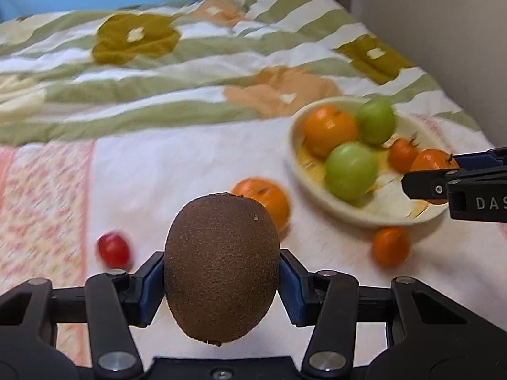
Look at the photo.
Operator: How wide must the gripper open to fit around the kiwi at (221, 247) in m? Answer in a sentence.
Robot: For the kiwi at (221, 247), the width is 0.043 meters.
